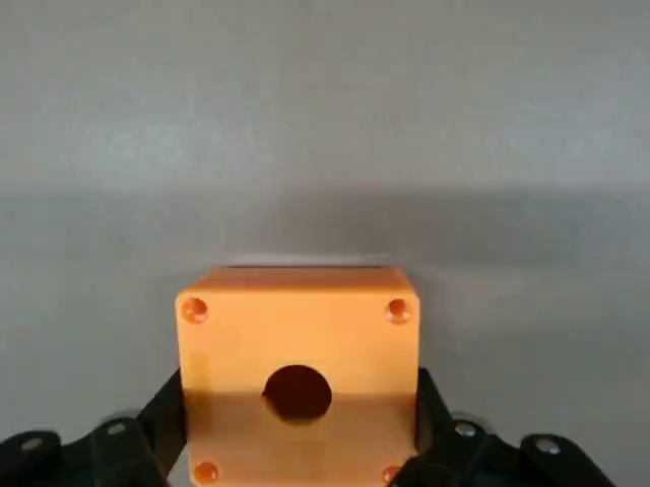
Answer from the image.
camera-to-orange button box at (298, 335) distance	122 millimeters
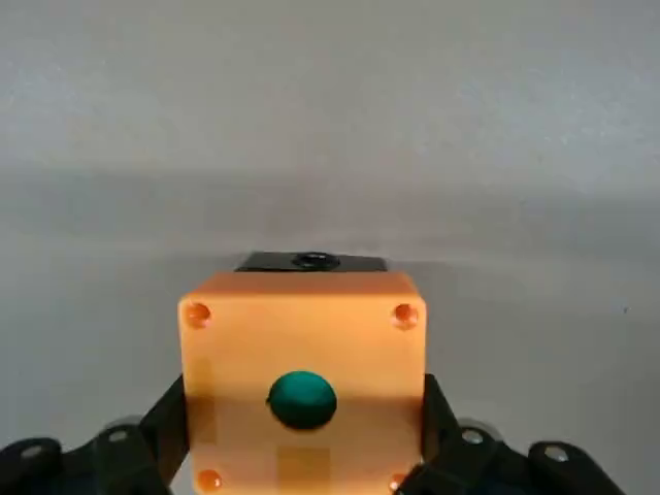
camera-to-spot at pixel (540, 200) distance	193 millimeters
